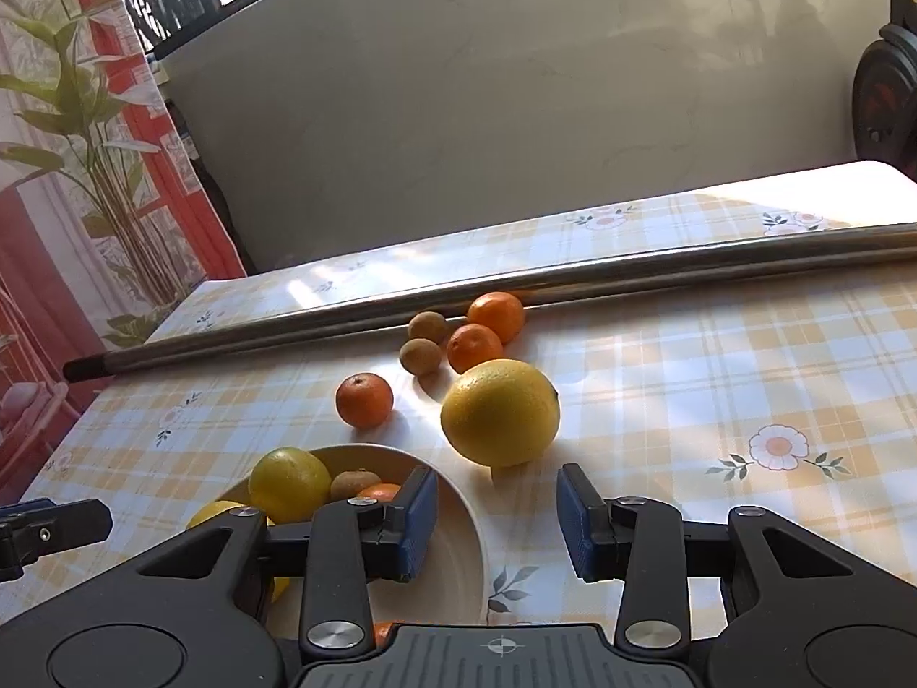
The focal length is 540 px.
<question>How about the yellow fruit located at <502, 411>, does it exceed 3 cm across? True or false?</question>
<answer>true</answer>
<question>The long metal rod — depth in cm?</question>
<answer>Maybe 37 cm.</answer>
